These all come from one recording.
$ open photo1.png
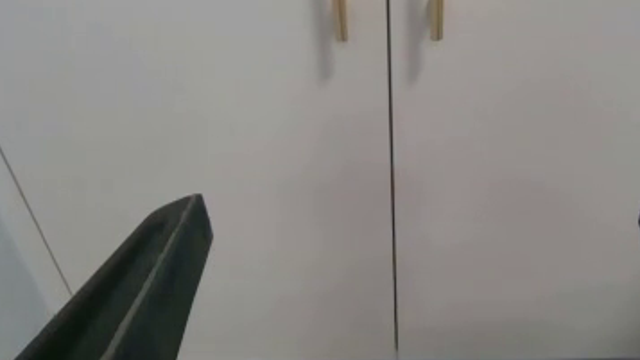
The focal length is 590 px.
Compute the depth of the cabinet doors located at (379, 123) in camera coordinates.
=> Approximately 570 mm.
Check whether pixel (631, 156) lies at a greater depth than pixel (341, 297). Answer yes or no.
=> no
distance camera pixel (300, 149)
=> Somewhere near 595 mm.
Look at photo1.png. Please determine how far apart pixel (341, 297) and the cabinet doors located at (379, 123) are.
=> That's roughly 239 mm.
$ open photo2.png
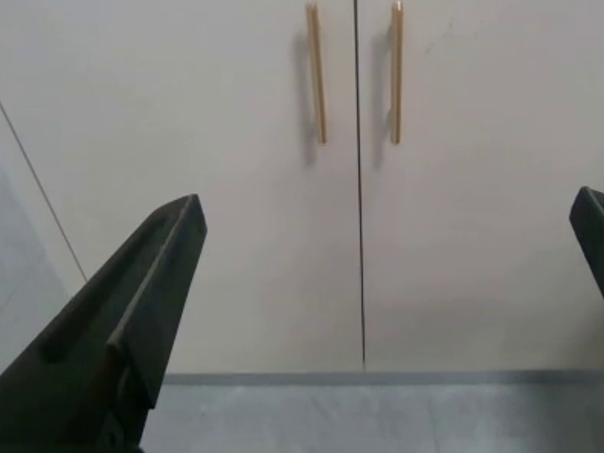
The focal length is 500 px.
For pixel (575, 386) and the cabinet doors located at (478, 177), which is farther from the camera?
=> Looks like pixel (575, 386).
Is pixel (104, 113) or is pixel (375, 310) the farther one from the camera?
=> Probably pixel (375, 310).
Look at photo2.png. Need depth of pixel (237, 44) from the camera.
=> Depth: 512 mm.
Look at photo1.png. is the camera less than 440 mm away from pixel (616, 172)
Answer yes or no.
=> no
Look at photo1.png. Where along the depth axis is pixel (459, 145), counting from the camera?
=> Pixel (459, 145) sits about 574 mm away.
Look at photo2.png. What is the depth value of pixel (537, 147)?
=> Roughly 547 mm.
